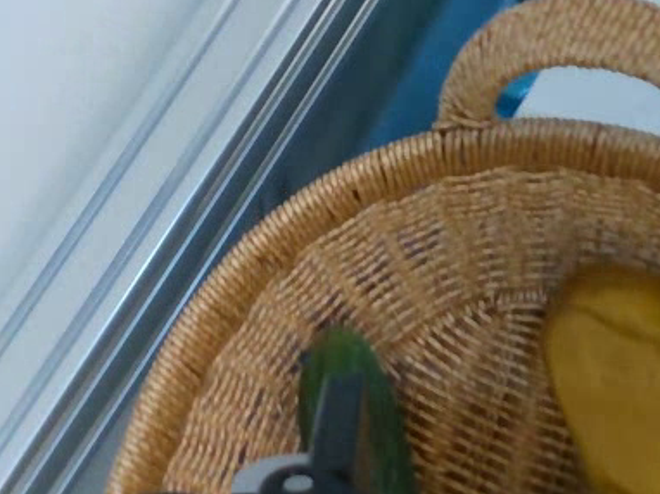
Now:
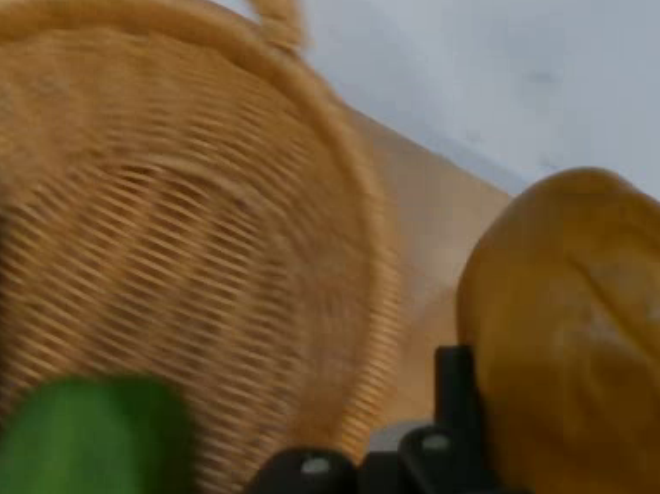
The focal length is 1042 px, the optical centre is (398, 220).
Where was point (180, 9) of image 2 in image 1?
[606, 143]
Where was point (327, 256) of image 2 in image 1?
out of view
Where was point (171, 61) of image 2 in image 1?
[577, 195]
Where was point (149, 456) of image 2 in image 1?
out of view
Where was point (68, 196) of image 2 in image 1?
[456, 346]
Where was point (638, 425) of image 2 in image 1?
out of view
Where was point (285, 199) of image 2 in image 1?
out of view
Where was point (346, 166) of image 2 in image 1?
out of view
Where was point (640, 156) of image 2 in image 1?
out of view
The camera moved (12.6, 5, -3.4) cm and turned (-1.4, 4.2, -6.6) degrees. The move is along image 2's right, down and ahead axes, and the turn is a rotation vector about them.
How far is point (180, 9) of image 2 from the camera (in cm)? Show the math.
In image 1: (606, 143)
Lens distortion: small
Corrected for the turn = (606, 143) rotated by (1.4, -4.2, 6.6) degrees = (537, 138)
Parallax in x = 537 - 180 = 357 px
Pixels from centre = 537 - 398 = 139 px
Depth = (focal length × move right - pixels from centre × move ahead) / parallax = (1042 × 12.6 - 139 × (-3.4)) / 357 = (13129.2 - (-472.6)) / 357 = 13601.8 / 357 = 38.1 cm
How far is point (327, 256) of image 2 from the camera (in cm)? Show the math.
In image 1: out of view, so can't triangulate
Depth ≈ 39.7 cm
